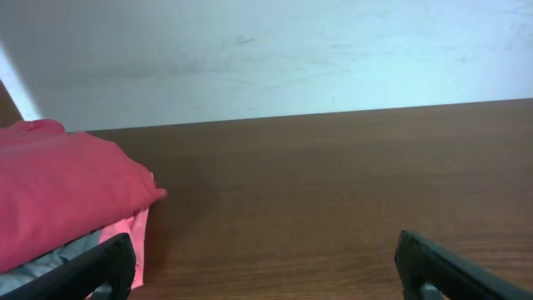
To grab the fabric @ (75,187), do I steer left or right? Left.
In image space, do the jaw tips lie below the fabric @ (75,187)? Yes.
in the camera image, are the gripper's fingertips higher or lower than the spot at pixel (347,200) Lower.
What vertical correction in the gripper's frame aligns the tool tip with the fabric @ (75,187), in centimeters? Down 6.2 centimeters.
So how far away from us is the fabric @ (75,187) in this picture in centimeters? 23.8 centimeters.
